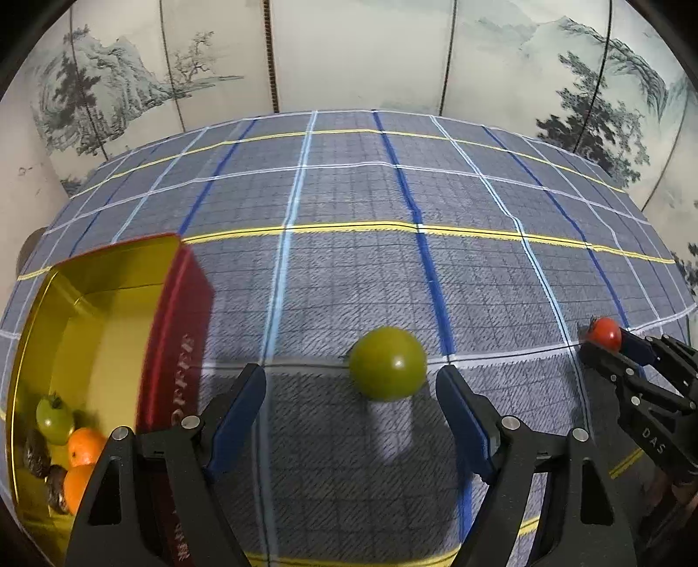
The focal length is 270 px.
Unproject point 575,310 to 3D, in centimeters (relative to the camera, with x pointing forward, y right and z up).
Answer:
(16.2, 18.5, -1.2)

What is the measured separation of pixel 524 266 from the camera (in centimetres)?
18.5

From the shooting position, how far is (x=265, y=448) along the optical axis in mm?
113

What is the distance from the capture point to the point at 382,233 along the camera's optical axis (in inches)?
7.85

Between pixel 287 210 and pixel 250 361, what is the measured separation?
134mm

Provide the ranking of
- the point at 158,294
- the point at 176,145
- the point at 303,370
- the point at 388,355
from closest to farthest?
the point at 388,355 → the point at 303,370 → the point at 158,294 → the point at 176,145

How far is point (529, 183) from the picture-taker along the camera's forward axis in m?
0.270

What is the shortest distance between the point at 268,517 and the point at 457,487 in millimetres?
94

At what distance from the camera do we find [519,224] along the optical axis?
0.711 ft

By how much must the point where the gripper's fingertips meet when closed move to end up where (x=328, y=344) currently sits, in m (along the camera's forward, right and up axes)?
(0.016, -0.012, 0.008)

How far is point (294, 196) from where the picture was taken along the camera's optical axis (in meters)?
0.229

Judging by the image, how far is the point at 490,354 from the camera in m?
0.144

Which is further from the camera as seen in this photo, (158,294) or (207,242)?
(207,242)

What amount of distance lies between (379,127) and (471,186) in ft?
0.598

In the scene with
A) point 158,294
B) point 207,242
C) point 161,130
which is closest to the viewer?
point 158,294

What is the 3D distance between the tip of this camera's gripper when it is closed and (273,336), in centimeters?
4.9

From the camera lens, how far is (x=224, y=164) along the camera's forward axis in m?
0.277

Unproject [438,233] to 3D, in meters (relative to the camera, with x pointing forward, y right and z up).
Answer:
(0.202, 0.071, 0.050)

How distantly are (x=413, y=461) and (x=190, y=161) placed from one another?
0.417 m

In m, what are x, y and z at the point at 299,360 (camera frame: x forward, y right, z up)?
(0.140, -0.027, -0.035)

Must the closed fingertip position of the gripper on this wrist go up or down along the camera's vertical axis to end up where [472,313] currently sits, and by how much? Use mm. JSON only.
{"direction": "up", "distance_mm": 23}

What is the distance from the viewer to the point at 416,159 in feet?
0.912

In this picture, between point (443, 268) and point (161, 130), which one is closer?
point (443, 268)

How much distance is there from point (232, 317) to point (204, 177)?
210mm

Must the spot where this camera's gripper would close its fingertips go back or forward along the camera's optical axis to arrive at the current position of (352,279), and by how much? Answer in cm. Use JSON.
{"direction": "forward", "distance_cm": 4.3}

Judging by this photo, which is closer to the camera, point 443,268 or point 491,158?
point 443,268

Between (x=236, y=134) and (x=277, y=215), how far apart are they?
0.254m
